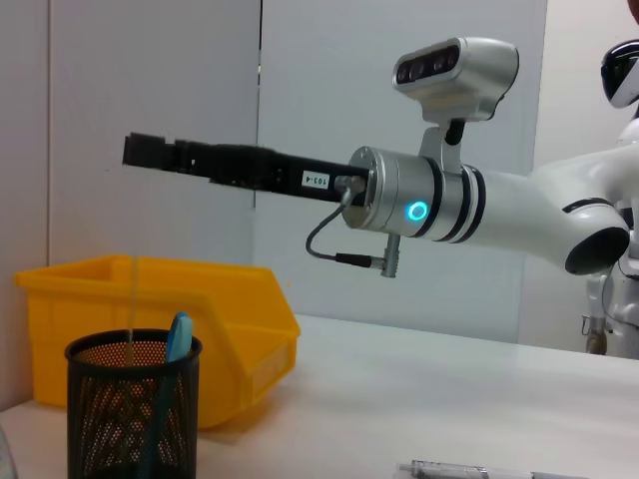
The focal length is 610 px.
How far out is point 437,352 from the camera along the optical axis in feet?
2.504

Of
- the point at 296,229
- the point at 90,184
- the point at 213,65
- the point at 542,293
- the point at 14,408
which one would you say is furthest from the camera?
the point at 542,293

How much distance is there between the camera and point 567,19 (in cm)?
237.9

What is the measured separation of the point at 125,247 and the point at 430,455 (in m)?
0.387

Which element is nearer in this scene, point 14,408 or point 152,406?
point 152,406

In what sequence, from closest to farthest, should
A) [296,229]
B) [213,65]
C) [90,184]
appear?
1. [90,184]
2. [213,65]
3. [296,229]

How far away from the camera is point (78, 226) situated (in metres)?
0.601

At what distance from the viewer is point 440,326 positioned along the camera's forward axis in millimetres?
876

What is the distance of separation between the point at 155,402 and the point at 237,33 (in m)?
0.629

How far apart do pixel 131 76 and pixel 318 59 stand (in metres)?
0.323

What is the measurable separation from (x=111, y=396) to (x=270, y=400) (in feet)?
0.824

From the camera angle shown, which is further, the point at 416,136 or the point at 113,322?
the point at 416,136

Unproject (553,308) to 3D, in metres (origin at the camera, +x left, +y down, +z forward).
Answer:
(-0.979, 0.276, 2.491)

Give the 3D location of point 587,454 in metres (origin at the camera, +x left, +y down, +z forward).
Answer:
(-0.222, 0.173, 0.497)

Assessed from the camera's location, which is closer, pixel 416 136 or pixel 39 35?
pixel 39 35

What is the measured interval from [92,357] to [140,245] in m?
0.315

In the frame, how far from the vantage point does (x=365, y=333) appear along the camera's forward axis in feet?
2.761

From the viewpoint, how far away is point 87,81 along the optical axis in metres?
0.598

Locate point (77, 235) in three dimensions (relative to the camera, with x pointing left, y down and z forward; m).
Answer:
(0.231, -0.006, 0.602)

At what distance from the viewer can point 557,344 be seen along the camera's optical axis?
2500 mm

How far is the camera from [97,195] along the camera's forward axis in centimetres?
62.3

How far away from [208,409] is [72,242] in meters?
0.227

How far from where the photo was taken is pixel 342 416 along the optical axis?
1.800 feet
